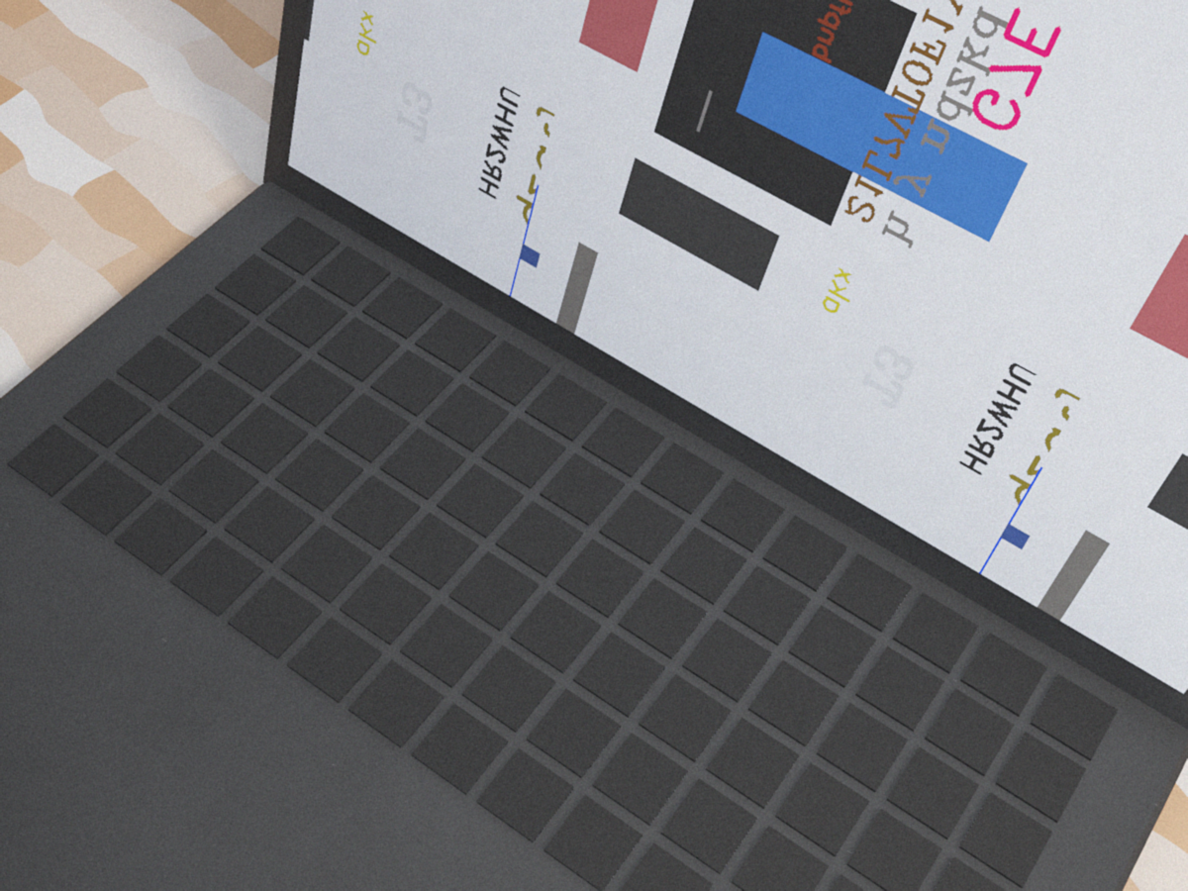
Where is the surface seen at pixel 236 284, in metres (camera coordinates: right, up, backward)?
(-0.101, 0.046, -0.417)

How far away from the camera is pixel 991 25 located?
30.7cm

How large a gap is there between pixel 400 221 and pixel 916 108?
6.28 inches

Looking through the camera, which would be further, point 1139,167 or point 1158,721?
point 1158,721

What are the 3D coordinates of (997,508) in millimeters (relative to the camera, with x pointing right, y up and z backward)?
(98, -15, -358)

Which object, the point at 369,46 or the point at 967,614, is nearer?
the point at 967,614

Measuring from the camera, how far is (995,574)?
36.6cm

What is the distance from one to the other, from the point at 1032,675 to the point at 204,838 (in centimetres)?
20.0

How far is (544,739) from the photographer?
0.344m

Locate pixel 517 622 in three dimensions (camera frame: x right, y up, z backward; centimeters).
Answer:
(-1.9, -4.4, -36.2)

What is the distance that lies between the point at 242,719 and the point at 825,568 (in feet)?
0.487

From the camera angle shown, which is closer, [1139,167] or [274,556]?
[1139,167]

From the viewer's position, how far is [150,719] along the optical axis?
0.342 m

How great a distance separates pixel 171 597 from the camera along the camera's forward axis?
0.360 metres

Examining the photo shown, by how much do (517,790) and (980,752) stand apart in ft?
0.362

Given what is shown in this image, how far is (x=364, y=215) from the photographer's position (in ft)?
1.402

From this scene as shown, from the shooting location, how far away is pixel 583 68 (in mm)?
365

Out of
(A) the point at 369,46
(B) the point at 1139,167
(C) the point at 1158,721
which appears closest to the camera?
(B) the point at 1139,167

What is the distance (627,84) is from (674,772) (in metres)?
0.166

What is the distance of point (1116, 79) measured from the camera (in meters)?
0.298

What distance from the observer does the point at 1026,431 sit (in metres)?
0.344

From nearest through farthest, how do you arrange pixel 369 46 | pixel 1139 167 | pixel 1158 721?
pixel 1139 167 < pixel 1158 721 < pixel 369 46

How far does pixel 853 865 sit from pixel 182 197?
0.919 ft
